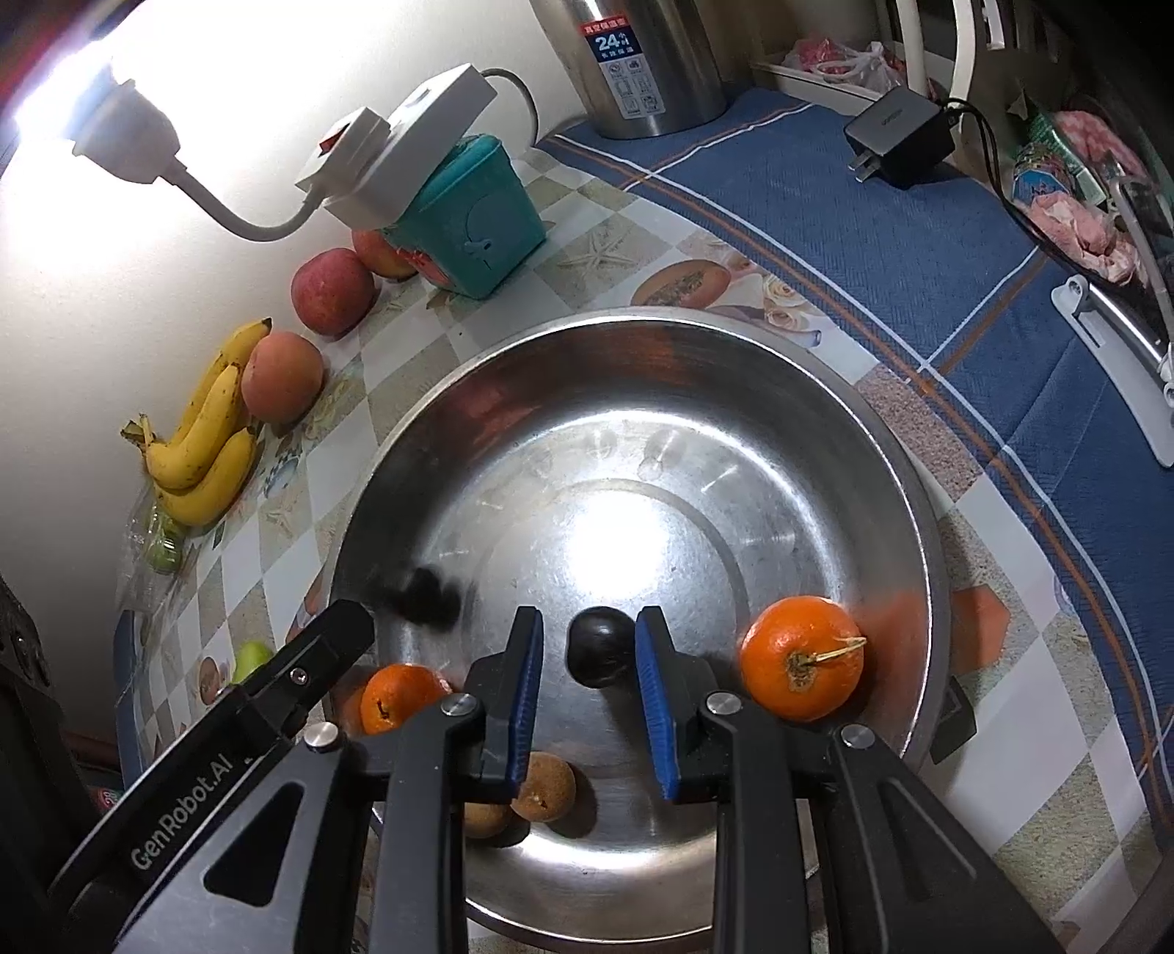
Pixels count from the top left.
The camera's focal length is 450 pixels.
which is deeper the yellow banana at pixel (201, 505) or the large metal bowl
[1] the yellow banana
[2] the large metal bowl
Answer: [1]
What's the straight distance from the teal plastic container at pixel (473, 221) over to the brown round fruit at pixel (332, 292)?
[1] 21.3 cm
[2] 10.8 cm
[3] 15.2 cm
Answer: [3]
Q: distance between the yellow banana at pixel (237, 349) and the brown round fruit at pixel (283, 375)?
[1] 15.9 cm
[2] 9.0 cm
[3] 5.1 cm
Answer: [2]
